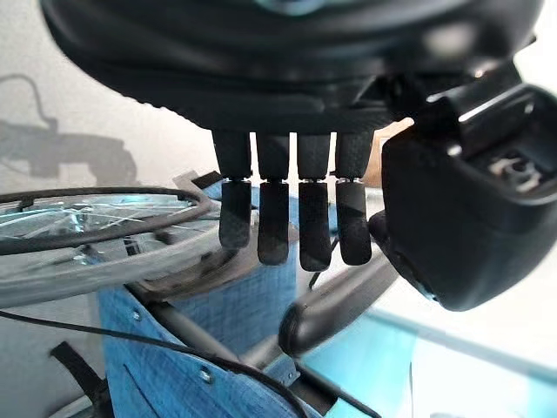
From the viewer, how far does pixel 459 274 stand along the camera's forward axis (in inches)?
2.63

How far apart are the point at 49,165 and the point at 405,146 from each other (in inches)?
28.10

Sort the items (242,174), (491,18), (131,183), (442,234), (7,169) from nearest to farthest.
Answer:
(491,18) → (442,234) → (242,174) → (7,169) → (131,183)

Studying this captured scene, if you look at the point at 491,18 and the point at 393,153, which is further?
the point at 393,153

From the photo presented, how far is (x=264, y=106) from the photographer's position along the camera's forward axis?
0.06 meters

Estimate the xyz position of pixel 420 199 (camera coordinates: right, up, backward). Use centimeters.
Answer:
(3.2, 0.4, -6.6)

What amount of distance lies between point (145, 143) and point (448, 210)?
769 millimetres

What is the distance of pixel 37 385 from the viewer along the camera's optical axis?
58.0 cm

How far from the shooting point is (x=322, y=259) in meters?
0.13

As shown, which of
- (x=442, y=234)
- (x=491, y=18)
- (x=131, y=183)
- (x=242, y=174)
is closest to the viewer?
(x=491, y=18)

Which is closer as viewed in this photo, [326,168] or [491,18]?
[491,18]

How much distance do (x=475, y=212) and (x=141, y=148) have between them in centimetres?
76.8

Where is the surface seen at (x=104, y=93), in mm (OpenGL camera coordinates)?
(-422, 275, -594)

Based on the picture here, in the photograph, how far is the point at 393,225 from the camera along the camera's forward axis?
7.8cm

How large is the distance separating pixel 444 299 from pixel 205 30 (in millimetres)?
85

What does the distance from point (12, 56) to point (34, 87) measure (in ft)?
0.19

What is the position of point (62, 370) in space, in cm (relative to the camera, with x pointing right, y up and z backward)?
(-55.3, -37.1, -62.6)

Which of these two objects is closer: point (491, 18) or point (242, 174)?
point (491, 18)

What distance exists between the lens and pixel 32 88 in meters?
0.50

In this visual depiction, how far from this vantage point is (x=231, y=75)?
0.166ft

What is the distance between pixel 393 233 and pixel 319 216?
0.06 m

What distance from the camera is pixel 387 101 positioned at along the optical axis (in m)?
0.06

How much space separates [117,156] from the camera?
63.4 centimetres
